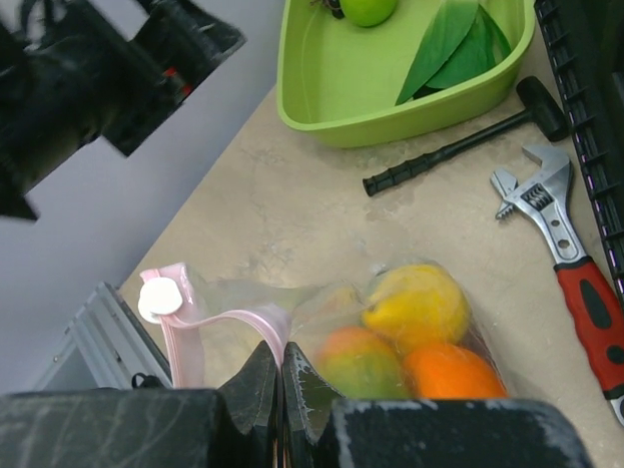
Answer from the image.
Input: Estimate how far the spot at 603,393 lies from the spot at 500,453 in the physical scene. Give it in mm. Number only.
Output: 377
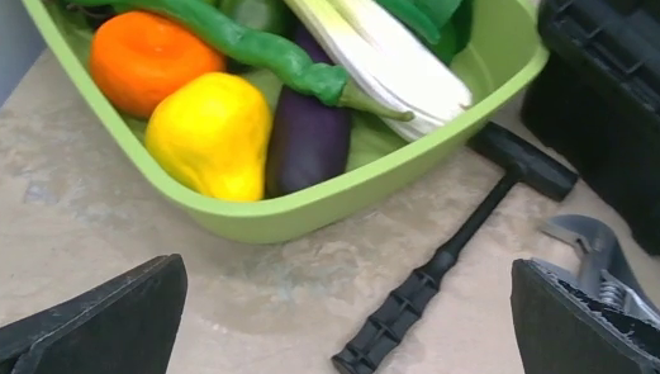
Input: Estimate how far the spot at 309,96 lies from the spot at 195,88 in the physical scene. Give it in mm. Number only.
Output: 69
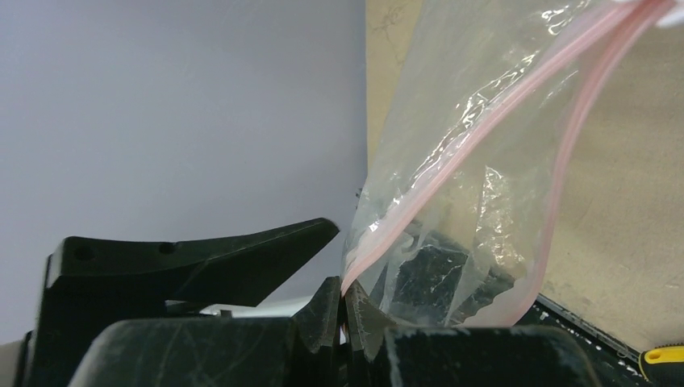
Input: Estimate how far the spot at 273,240 lies from the spot at 197,116 in the physical scene. Give it in mm. Number only.
Output: 475
